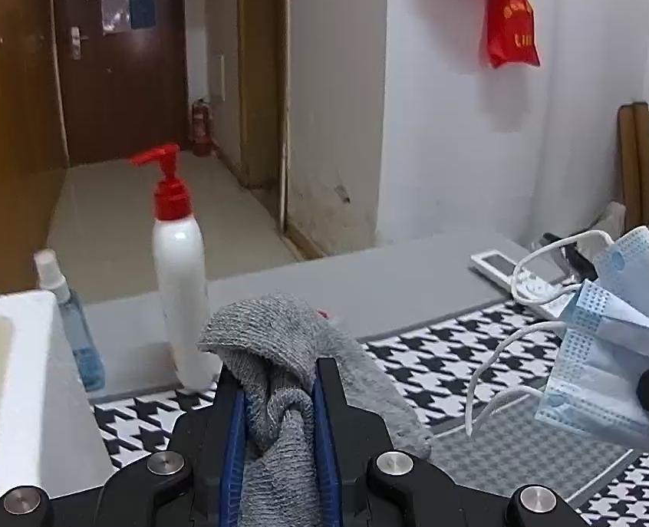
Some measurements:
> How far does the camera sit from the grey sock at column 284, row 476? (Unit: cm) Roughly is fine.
10cm
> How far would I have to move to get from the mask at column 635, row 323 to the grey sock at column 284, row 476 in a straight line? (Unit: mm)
143mm
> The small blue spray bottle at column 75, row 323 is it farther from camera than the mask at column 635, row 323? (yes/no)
yes
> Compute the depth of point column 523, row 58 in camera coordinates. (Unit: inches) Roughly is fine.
55in
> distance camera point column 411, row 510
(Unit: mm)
70mm
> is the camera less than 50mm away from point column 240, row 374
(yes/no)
no
